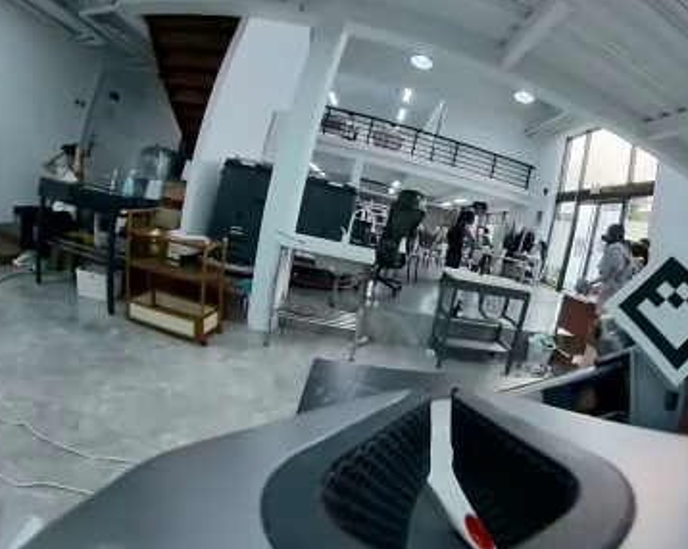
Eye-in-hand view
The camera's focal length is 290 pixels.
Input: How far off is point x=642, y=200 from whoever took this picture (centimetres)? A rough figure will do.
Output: 337
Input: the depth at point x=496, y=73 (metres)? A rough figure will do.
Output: 1.99
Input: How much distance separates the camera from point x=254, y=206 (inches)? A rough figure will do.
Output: 105
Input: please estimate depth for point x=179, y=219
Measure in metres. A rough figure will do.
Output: 2.66
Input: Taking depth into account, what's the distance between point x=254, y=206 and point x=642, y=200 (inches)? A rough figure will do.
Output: 247
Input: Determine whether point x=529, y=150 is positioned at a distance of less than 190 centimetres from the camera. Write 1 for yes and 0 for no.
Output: 0
